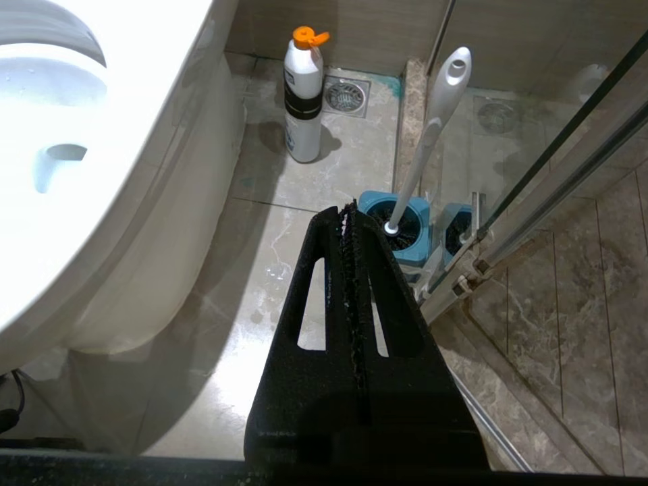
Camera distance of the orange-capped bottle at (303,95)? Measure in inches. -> 27.6 inches.
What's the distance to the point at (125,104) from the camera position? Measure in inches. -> 15.0 inches.
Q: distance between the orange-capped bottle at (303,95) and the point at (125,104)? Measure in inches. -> 14.6 inches.
